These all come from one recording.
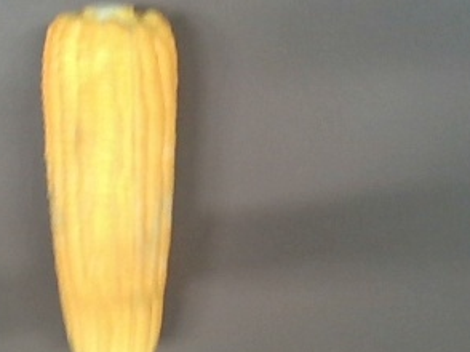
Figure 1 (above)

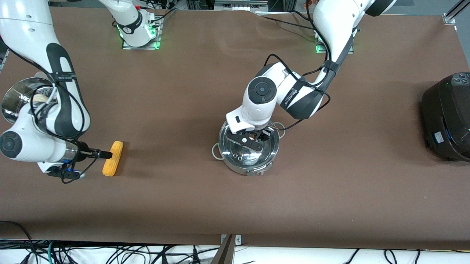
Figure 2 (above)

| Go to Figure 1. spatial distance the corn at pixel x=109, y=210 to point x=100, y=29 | 6.5 cm |
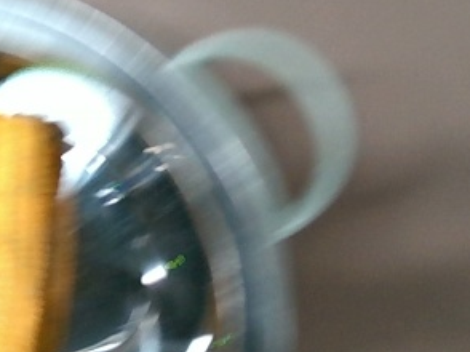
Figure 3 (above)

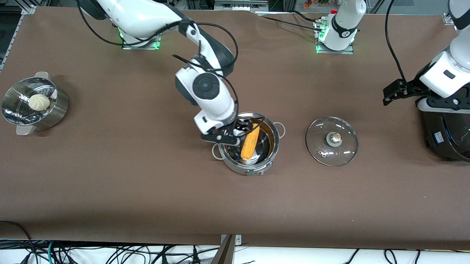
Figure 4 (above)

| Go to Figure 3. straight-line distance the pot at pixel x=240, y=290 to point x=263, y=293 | 0.8 cm |
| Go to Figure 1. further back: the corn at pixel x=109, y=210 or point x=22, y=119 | point x=22, y=119 |
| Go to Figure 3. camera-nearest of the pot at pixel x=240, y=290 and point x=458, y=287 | the pot at pixel x=240, y=290 |
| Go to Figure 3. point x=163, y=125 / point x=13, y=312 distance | 9.7 cm |
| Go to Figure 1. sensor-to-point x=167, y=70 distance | 22.2 cm |
